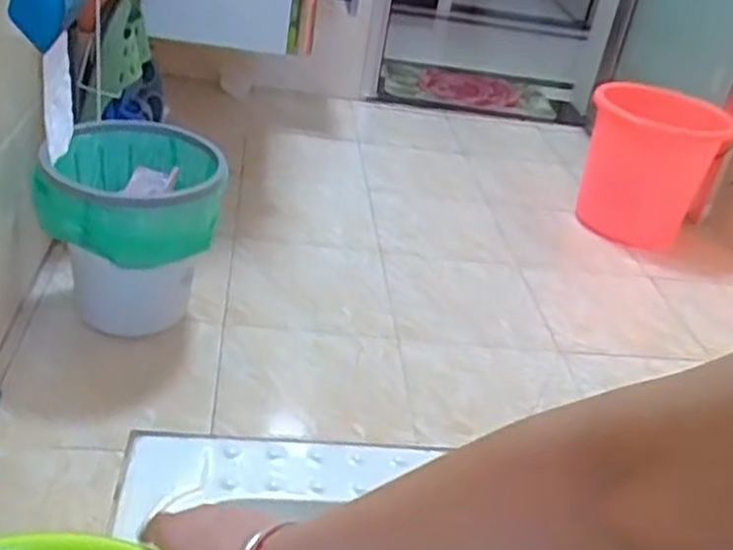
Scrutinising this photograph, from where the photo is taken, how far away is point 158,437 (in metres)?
1.054

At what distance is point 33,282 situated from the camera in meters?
1.282

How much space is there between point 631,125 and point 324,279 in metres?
0.733

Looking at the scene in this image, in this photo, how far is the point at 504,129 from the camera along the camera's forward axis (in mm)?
2364

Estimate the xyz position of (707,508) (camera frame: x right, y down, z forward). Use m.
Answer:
(0.135, 0.092, 0.305)

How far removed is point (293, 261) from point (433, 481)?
3.540 feet

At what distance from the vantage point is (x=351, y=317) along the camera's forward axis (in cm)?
136.0

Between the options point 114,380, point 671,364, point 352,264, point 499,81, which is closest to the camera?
point 114,380

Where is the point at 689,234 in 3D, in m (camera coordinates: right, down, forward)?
(0.794, -0.101, 1.902)

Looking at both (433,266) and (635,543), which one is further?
(433,266)

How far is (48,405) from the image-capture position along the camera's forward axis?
1.065m

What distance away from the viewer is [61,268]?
1.304 meters

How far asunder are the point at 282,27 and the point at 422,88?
2.637 feet

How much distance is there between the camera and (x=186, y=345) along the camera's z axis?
1.221 metres

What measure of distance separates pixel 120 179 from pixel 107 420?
1.290 feet

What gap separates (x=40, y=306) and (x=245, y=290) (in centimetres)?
33.1

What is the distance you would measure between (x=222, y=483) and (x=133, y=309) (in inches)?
13.68

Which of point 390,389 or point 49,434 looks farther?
point 390,389

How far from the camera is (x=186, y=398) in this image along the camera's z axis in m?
1.123

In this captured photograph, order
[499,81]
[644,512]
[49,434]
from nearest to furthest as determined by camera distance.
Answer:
1. [644,512]
2. [49,434]
3. [499,81]

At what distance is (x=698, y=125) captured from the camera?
1704 mm

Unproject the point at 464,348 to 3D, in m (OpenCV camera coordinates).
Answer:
(0.170, 0.127, 1.338)
